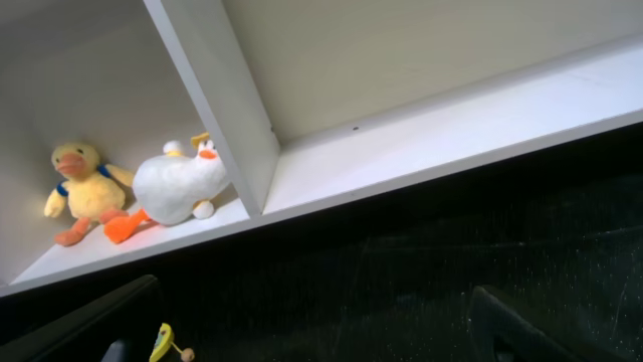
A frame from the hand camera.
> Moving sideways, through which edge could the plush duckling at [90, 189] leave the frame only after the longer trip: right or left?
right
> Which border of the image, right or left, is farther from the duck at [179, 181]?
right
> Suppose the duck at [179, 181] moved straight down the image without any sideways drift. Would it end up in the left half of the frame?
yes
